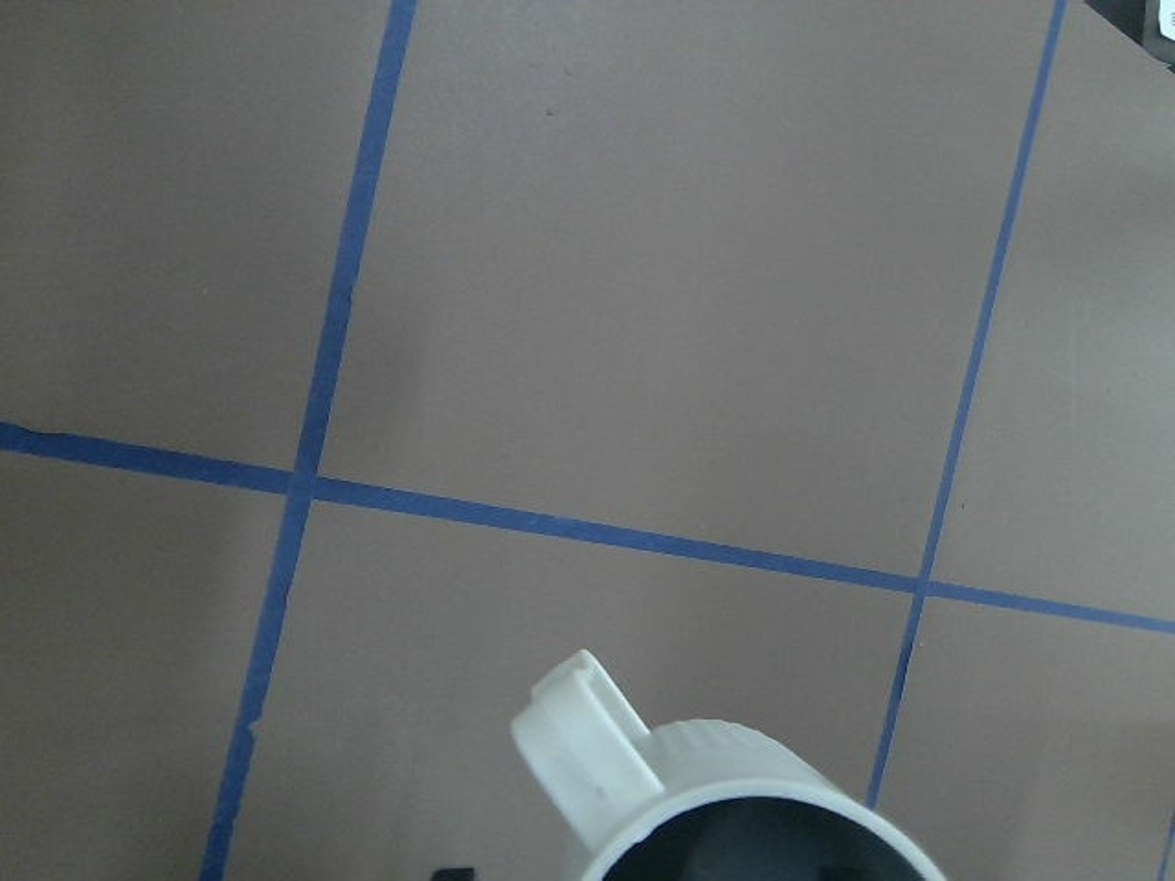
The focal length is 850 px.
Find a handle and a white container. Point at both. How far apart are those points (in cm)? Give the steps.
Handle: pixel (577, 735), depth ~ 16.1 cm
White container: pixel (683, 799), depth ~ 16.3 cm
Offset in the image plane ~ 2.4 cm
Depth offset = 16.3 - 16.1 = 0.2 cm
Total distance = sqrt(offset in the image plane**2 + depth offset**2) = sqrt(2.4**2 + 0.2**2) = 2.4 cm
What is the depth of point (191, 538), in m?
0.334
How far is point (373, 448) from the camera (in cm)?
36.6
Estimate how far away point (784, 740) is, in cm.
50.3
